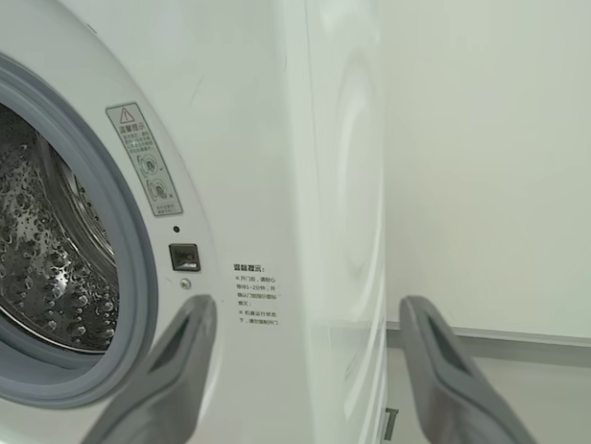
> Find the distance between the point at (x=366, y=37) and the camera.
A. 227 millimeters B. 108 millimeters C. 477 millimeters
C
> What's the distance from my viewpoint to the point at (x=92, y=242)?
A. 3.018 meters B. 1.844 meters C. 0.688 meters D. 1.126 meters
C
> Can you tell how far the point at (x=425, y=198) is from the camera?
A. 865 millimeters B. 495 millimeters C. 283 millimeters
A
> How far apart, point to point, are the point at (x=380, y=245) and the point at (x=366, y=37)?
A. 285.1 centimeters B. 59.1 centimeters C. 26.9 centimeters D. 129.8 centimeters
C
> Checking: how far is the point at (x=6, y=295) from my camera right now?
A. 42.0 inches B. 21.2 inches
B
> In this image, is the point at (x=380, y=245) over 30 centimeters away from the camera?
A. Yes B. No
A
